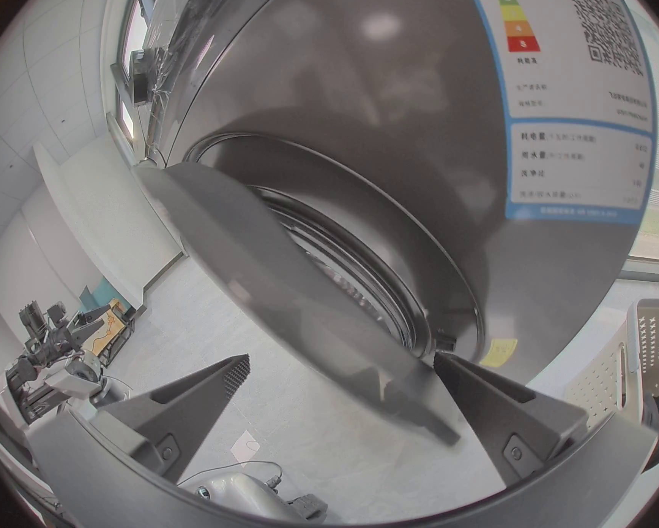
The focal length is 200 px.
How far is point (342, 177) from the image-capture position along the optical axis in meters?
0.090

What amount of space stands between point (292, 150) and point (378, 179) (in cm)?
4.8

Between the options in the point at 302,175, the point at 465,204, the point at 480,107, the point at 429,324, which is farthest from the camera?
the point at 429,324

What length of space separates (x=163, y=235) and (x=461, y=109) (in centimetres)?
364.9

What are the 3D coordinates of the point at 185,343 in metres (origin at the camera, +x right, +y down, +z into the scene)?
(-1.003, 0.555, 1.142)

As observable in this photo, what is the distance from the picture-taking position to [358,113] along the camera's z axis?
0.201 ft

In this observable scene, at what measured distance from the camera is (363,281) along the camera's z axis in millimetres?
149

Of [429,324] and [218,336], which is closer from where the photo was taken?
[429,324]

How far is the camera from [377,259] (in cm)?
12.6

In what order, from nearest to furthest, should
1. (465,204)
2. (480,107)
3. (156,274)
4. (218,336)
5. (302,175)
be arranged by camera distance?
1. (480,107)
2. (465,204)
3. (302,175)
4. (218,336)
5. (156,274)

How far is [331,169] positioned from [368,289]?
0.096 meters

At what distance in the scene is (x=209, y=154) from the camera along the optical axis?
13.4 cm

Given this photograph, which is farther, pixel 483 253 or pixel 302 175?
pixel 302 175

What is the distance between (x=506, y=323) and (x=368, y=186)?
4.59 inches

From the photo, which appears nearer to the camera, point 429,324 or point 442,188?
point 442,188

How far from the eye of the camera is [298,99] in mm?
67

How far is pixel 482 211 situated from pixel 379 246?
6.1 centimetres

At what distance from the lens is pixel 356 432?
1.532ft

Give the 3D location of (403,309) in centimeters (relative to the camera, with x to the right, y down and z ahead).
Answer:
(6.0, 3.8, 15.2)

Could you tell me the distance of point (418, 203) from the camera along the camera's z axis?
0.077 meters

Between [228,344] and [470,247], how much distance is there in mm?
1174

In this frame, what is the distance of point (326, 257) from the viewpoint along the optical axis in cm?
15.1

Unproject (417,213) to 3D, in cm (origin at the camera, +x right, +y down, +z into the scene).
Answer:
(3.9, -2.2, 8.1)
